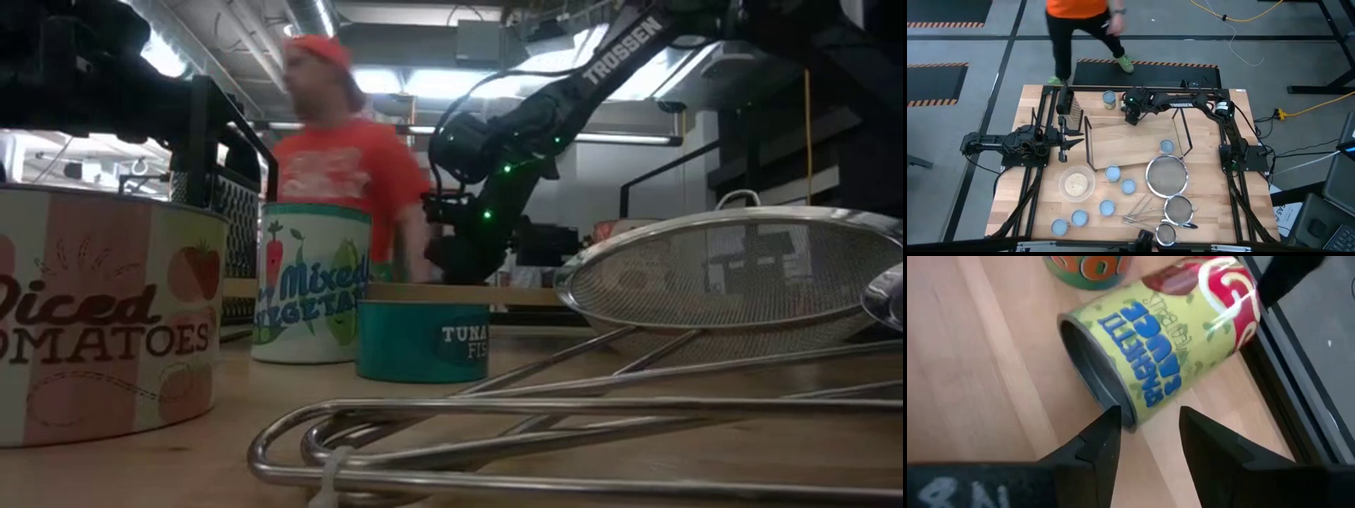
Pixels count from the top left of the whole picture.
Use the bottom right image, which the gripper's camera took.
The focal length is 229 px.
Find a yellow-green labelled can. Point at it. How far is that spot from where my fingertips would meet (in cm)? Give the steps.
Where the fingertips would meet: pixel (1152, 421), depth ≈ 10.9 cm
Yellow-green labelled can: pixel (1166, 333), depth ≈ 8.8 cm
Ahead = object depth − fingertip depth = 8.8 − 10.9 = -2.1 cm
Right of the fingertips ≈ 0.3 cm
Down from the fingertips ≈ -3.7 cm
Distance = √(ahead² + right² + down²) = √((-2.1)² + 0.3² + (-3.7)²) = 4.3 cm
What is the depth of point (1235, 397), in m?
0.161
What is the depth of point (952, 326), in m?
0.120
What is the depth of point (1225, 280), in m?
0.100
